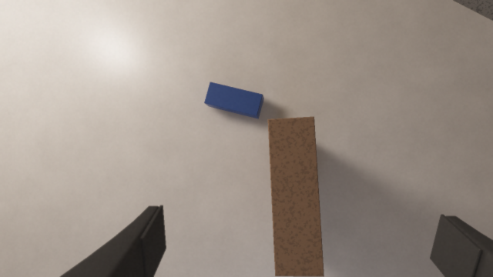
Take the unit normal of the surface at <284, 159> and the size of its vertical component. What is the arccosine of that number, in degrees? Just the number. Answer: 0
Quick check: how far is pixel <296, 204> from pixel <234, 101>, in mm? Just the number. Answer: 250
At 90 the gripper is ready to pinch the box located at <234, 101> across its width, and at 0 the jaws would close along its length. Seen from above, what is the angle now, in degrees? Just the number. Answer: 14
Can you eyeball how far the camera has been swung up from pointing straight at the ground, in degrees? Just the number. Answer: 9
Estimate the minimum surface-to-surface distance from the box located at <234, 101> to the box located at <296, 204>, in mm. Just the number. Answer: 43
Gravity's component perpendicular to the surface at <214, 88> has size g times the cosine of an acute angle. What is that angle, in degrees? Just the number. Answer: 0
